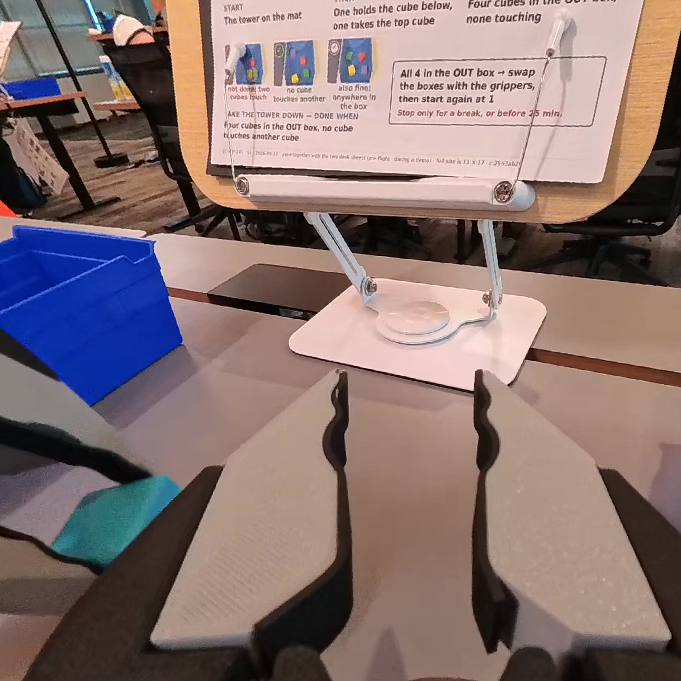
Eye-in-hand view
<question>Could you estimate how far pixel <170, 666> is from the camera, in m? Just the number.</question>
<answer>0.057</answer>
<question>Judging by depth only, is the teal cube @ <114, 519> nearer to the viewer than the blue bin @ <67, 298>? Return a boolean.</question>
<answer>True</answer>
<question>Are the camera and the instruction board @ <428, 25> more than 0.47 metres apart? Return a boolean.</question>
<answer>False</answer>
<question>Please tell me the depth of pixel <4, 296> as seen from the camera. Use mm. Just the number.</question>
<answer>551</answer>
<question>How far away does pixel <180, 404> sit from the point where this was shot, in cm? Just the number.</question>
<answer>41.1</answer>
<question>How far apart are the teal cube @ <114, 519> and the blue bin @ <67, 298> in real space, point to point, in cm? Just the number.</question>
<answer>26.2</answer>
